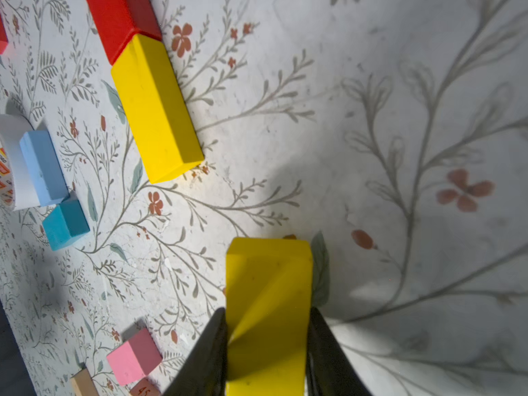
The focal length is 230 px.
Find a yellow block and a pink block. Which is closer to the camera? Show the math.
Yellow block: at (143, 74), depth ~ 10.8 cm
Pink block: at (134, 358), depth ~ 17.5 cm
Depths: 10.8 < 17.5
Answer: yellow block
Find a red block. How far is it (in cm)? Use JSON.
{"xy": [120, 7], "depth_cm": 10.6}
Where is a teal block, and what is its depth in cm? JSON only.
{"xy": [64, 224], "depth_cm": 19.7}
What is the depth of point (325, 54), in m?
0.080
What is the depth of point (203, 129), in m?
0.116
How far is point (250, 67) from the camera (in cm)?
9.6
